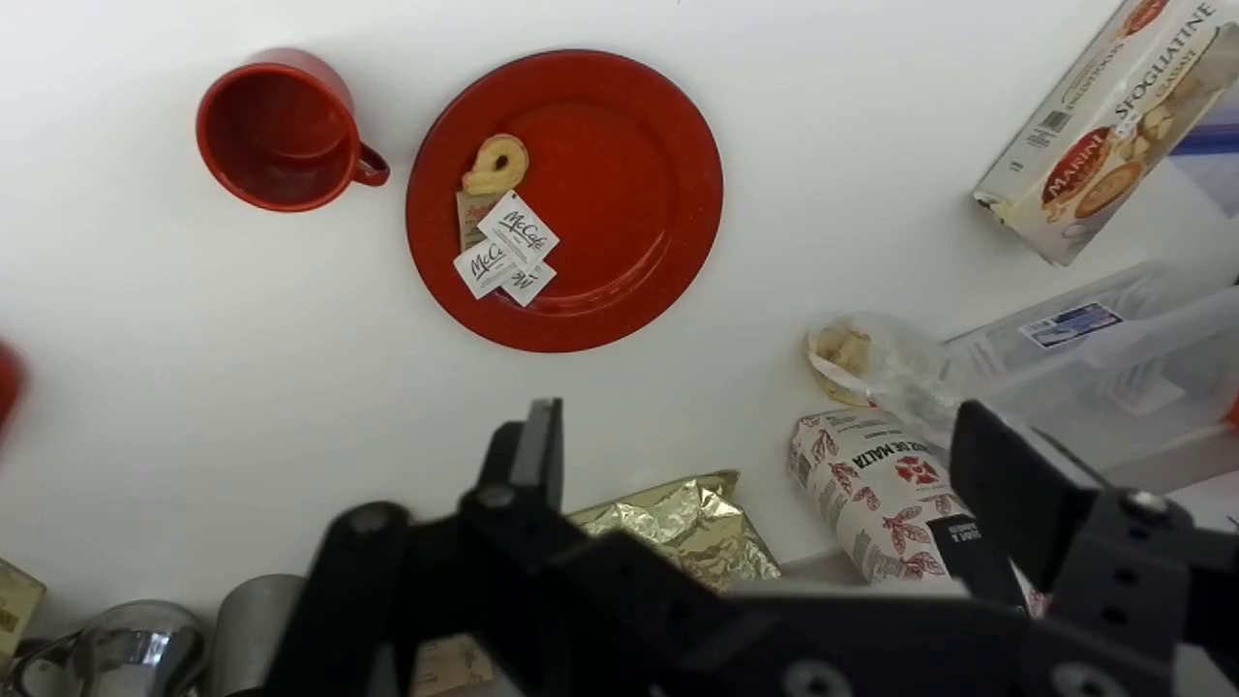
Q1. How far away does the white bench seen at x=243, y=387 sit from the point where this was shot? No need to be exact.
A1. 59cm

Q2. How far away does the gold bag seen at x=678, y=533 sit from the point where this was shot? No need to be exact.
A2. 75cm

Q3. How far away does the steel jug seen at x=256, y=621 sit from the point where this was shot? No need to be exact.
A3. 69cm

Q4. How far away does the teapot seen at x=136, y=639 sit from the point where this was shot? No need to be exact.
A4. 67cm

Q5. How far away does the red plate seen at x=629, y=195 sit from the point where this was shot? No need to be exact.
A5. 57cm

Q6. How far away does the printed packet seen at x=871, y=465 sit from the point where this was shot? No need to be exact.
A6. 66cm

